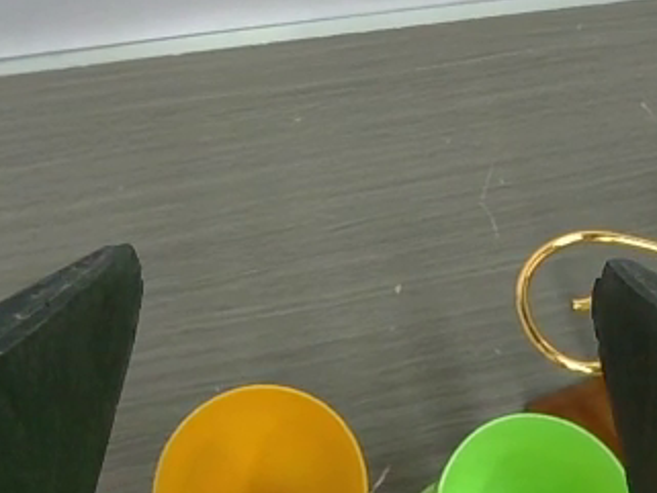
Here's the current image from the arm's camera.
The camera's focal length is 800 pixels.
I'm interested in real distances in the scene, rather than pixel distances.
Measured point to point, the point at (371, 244) and the point at (602, 162) are 18.5 centimeters apart.
distance from the point at (132, 485) to the point at (193, 477) is roughly 15.4 centimeters
Out of the point at (332, 354) and the point at (27, 359), the one further from the camera is the point at (332, 354).
